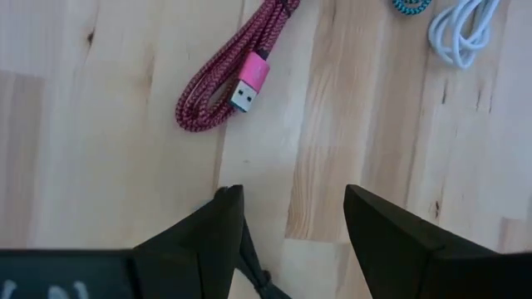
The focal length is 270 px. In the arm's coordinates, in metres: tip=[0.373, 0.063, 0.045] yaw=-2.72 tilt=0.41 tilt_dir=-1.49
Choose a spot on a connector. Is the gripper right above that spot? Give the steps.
Connector: at (255, 69)
Going straight down, the gripper lands at: (274, 183)
Offset right in the image ≈ -0.014 m
Offset up in the image ≈ 0.060 m
Image right, in the arm's axes = (cos(yaw), sin(yaw)) = (cos(-2.72), sin(-2.72)) = (-0.912, -0.409)
Image up, in the arm's axes = (-sin(yaw), cos(yaw)) = (0.409, -0.912)
Move = offset right · image right + offset up · image up = -0.014 · (-0.912, -0.409) + 0.060 · (0.409, -0.912) = (0.037, -0.049) m
New position = tip + move = (0.373, 0.063) + (0.037, -0.049) = (0.410, 0.014) m
Distance to move = √(0.037² + (-0.049)²) = 0.061 m
Lined up (within 0.02 m)? 0.061 ≥ 0.02, so no
